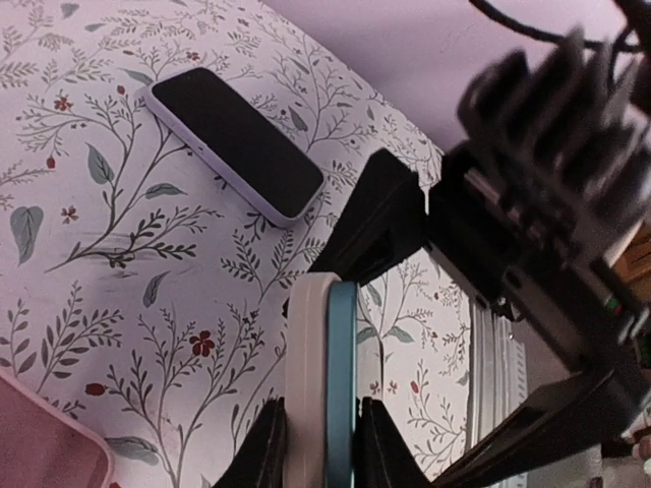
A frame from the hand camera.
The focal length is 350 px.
which farther the point at (111,251) or the point at (341,20) = point at (341,20)
the point at (111,251) to the point at (348,465) straight line (cm) = 15.7
the point at (375,354) range from camera (cm) = 24.2
lens-to-point at (348,465) distance (cm) = 7.3
